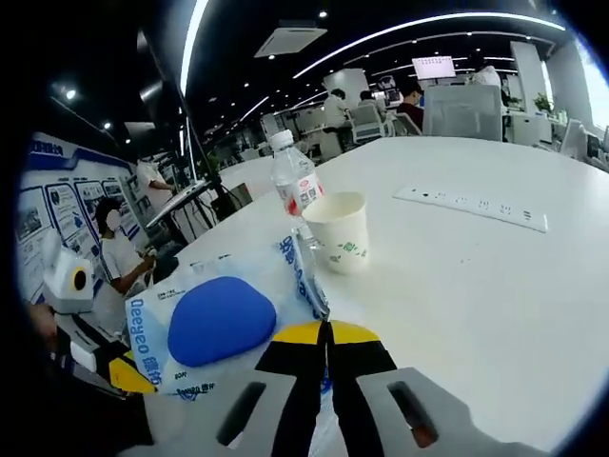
Depth order question: does the surface at (x=226, y=154) come after the surface at (x=450, y=191) going away from the camera? Write 1 for yes and 0 for no.
=> 1
The surface at (x=257, y=167) or the surface at (x=270, y=103), which one's closer? Answer in a sentence.
=> The nearer to the camera, of the surface at (x=270, y=103) and the surface at (x=257, y=167), is the surface at (x=257, y=167).
is the surface at (x=420, y=282) more distant from the lens than the surface at (x=225, y=241)
Write 1 for yes and 0 for no.
=> 0
I'd like to know the distance between the surface at (x=226, y=154) and the surface at (x=402, y=237). Measure in m. Answer in a sentence.
=> A straight line from the surface at (x=226, y=154) to the surface at (x=402, y=237) would be 5.561m long.
The surface at (x=402, y=237) closer than 0.1m to the lens? Write 1 for yes and 0 for no.
=> 0
